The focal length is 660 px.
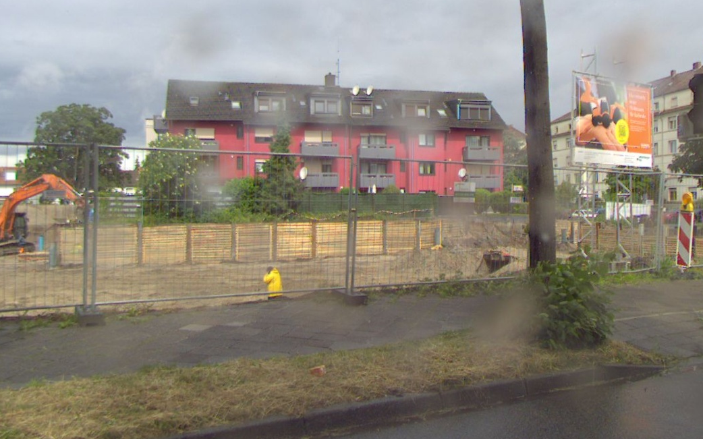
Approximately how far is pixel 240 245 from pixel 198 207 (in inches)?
152

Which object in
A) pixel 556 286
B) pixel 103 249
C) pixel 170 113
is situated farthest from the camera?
pixel 170 113

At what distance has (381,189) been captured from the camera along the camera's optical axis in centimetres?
5351

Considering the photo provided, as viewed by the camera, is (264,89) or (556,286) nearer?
(556,286)

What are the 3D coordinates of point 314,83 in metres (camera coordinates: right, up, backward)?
(-3.87, 13.54, -68.36)

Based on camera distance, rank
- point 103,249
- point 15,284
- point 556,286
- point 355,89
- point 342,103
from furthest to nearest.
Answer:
point 355,89 > point 342,103 > point 103,249 > point 15,284 > point 556,286

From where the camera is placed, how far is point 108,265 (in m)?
37.5

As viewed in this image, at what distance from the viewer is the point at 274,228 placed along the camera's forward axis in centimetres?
4615

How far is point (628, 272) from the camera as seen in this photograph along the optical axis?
40.7 feet

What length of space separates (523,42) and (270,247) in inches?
1577

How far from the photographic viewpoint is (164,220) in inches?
1684

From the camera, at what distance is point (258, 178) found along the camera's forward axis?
5113 cm

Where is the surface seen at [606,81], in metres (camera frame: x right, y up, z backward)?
(6.12, 3.18, -15.77)

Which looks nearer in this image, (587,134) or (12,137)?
(12,137)

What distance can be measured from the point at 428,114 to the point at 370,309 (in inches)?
2380

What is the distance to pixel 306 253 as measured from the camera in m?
47.2

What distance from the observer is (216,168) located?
203 feet

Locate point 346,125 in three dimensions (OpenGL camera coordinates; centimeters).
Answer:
(-49, 902, -6546)

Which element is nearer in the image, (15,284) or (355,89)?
(15,284)

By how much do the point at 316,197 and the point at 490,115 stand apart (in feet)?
83.5

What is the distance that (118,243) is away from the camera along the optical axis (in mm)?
41044

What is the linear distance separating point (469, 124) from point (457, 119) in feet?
5.84

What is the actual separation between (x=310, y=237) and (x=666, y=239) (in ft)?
117
